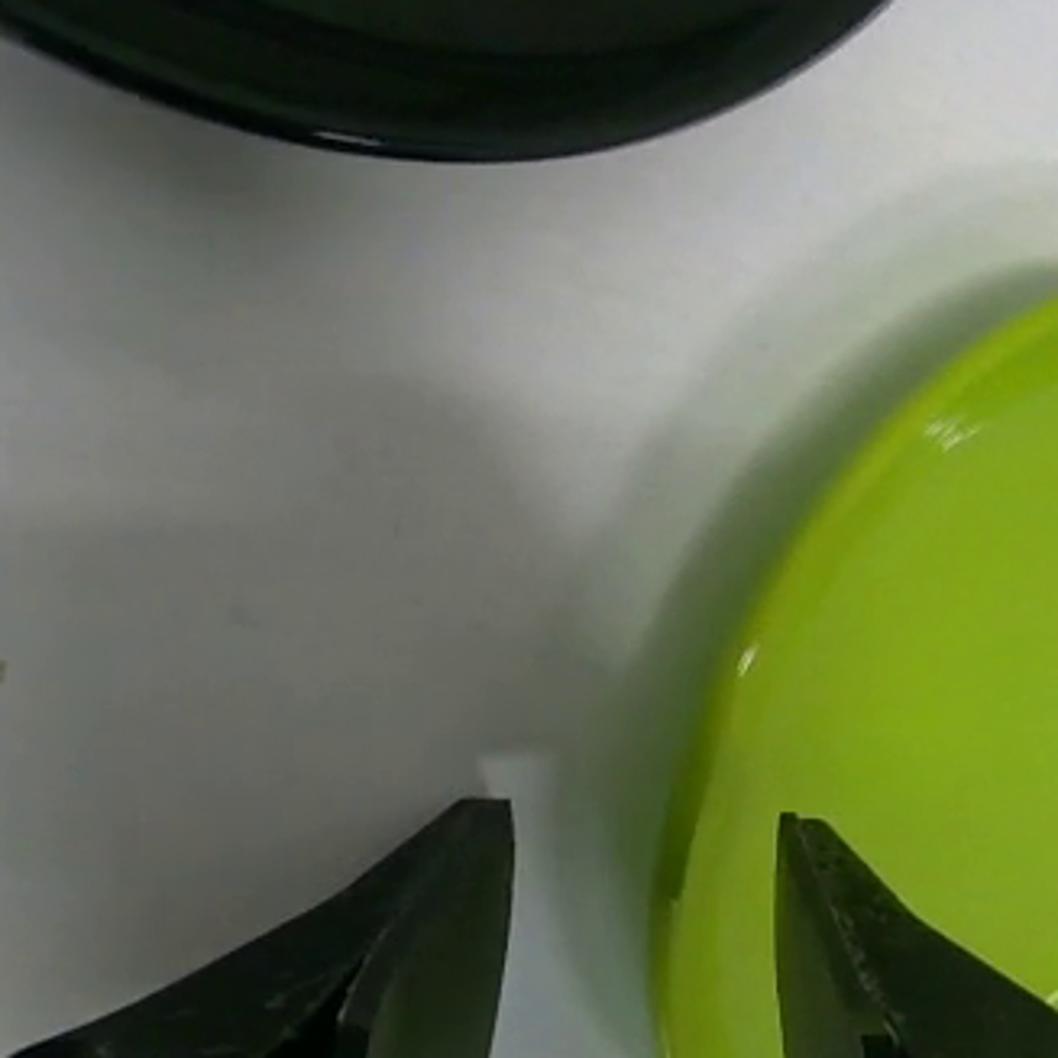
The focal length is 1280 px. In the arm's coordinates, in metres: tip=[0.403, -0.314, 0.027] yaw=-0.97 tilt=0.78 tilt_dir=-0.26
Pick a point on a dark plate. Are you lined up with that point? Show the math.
Dark plate: at (428, 33)
Where the gripper would land if lowered straight down: (578, 799)
Offset right in the image ≈ -0.021 m
Offset up in the image ≈ 0.083 m
Image right, in the arm's axes = (cos(yaw), sin(yaw)) = (cos(-0.97), sin(-0.97)) = (0.565, -0.825)
Image up, in the arm's axes = (-sin(yaw), cos(yaw)) = (0.825, 0.565)
Move = offset right × image right + offset up × image up = -0.021 × (0.565, -0.825) + 0.083 × (0.825, 0.565) = (0.057, 0.064) m
New position = tip + move = (0.403, -0.314) + (0.057, 0.064) = (0.460, -0.250) m
Distance to move = √(0.057² + 0.064²) = 0.086 m
Lined up (within 0.02 m)? 0.086 ≥ 0.02, so no
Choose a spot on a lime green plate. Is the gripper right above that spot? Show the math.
Lime green plate: at (1046, 651)
Where the gripper would land if lowered straight down: (578, 799)
Offset right in the image ≈ 0.076 m
Offset up in the image ≈ 0.005 m
Image right, in the arm's axes = (cos(yaw), sin(yaw)) = (cos(-0.97), sin(-0.97)) = (0.565, -0.825)
Image up, in the arm's axes = (-sin(yaw), cos(yaw)) = (0.825, 0.565)
Move = offset right × image right + offset up × image up = 0.076 × (0.565, -0.825) + 0.005 × (0.825, 0.565) = (0.047, -0.060) m
New position = tip + move = (0.403, -0.314) + (0.047, -0.060) = (0.450, -0.374) m
Distance to move = √(0.047² + (-0.060)²) = 0.076 m
Lined up (within 0.02 m)? 0.076 ≥ 0.02, so no
